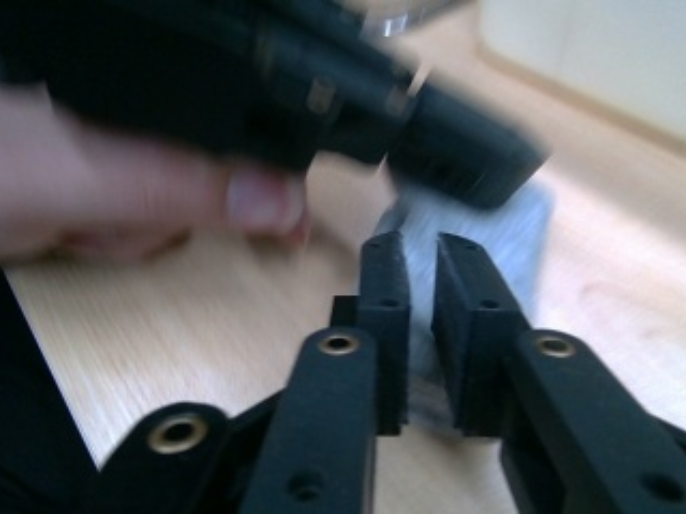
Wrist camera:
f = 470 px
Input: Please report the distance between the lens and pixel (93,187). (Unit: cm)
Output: 11.4 centimeters.
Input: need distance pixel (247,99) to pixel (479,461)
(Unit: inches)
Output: 4.1 inches.
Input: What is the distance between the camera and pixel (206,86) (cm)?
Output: 9.6 centimeters.
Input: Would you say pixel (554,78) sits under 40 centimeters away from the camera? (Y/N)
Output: Y.
